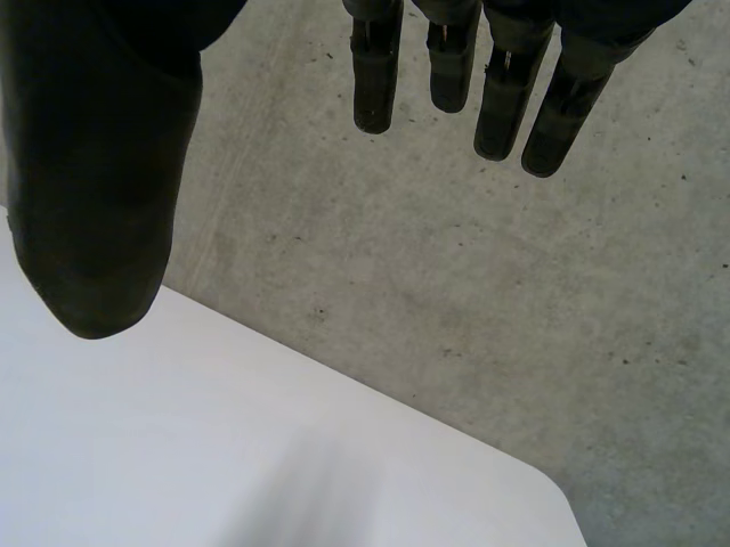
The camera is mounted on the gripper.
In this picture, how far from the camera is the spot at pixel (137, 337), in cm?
56.9 cm.
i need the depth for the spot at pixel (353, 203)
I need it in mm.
659 mm.
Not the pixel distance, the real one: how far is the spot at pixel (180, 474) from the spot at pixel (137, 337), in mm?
228 mm.
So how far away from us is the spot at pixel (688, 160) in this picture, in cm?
57.1 cm.
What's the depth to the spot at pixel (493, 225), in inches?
24.8 in.
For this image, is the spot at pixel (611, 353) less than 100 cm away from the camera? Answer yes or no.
Yes.
